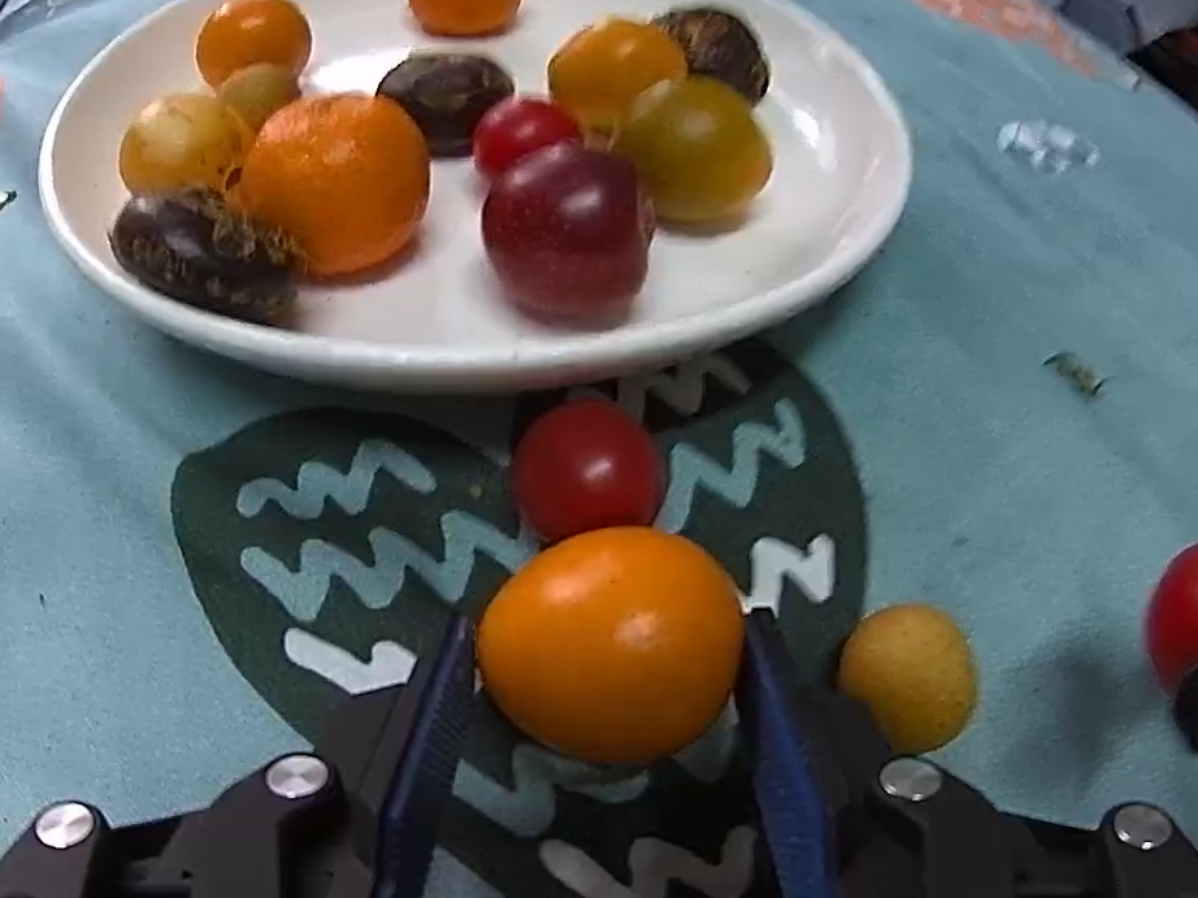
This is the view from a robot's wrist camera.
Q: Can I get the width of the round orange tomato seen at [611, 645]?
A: About 3.7cm, judging by the image.
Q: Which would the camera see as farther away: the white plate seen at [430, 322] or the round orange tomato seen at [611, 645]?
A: It's the white plate.
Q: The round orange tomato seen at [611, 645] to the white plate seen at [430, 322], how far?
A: That's roughly 10.1cm.
